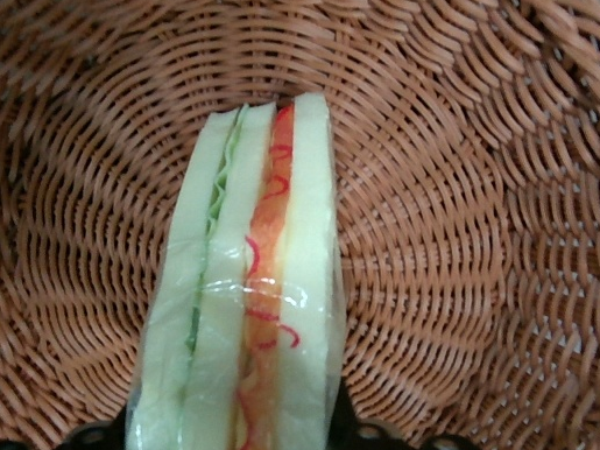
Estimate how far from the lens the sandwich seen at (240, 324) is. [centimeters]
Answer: I'd say 12.2 centimeters.
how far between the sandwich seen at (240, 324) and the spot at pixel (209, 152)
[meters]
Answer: About 0.067 meters.
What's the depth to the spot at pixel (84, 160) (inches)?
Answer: Around 7.4 inches.
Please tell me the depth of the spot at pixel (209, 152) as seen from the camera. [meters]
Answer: The spot at pixel (209, 152) sits about 0.160 meters away.
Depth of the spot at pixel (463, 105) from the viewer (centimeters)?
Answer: Roughly 17.3 centimeters from the viewpoint.
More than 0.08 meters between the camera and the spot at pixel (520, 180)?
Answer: yes
